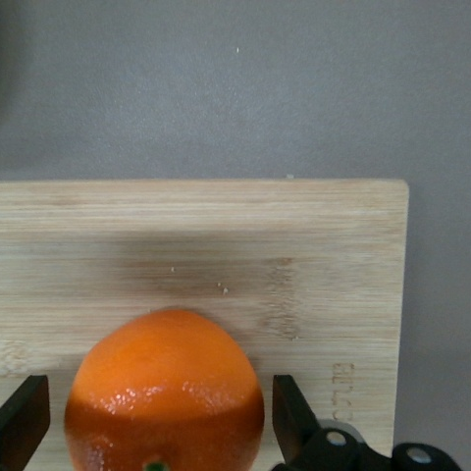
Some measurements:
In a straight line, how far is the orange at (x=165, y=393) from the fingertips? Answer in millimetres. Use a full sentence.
Measured at the fingertips, my distance to the orange at (x=165, y=393) is 41 millimetres.
